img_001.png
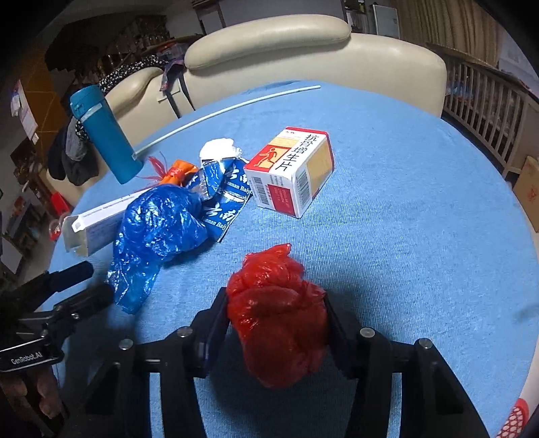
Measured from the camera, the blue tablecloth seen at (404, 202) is 0.166 m away.
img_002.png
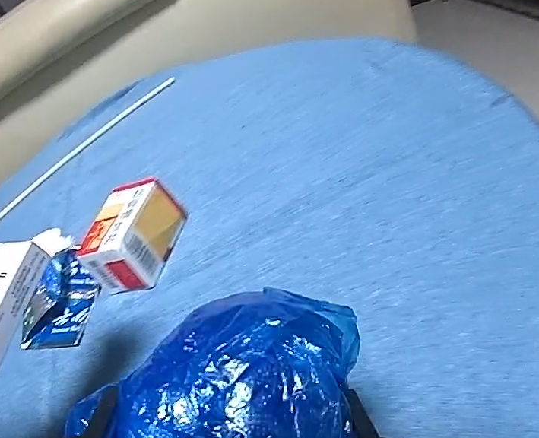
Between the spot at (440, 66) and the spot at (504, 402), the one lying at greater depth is the spot at (440, 66).
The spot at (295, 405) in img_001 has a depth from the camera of 0.093 m.
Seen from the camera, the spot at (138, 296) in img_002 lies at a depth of 0.336 m.
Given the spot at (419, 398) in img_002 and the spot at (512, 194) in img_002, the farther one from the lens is the spot at (512, 194) in img_002.
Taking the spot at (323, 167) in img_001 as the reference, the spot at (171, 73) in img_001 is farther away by 0.291 m.
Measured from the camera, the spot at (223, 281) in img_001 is 0.155 m away.
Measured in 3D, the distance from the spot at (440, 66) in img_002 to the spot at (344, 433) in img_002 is 0.424 m.
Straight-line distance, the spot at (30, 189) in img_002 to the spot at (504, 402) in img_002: 0.664 m.
